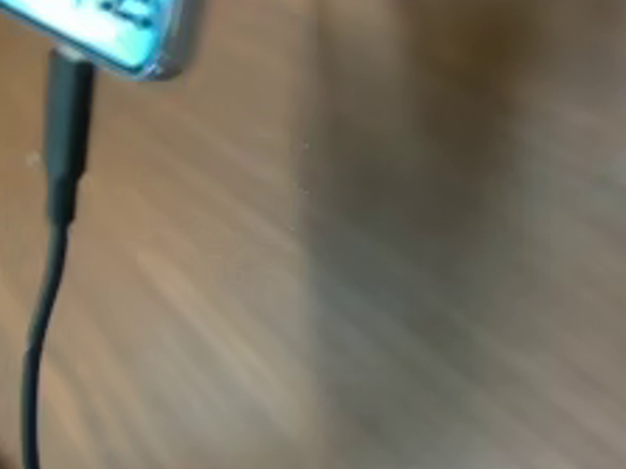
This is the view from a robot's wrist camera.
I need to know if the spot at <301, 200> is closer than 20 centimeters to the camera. no
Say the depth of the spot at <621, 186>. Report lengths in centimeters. about 28.2 centimeters
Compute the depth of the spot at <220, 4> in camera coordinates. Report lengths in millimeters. about 410 millimeters
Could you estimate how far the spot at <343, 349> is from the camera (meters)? about 0.355 meters
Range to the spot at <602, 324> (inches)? about 11.2 inches
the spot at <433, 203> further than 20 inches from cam no
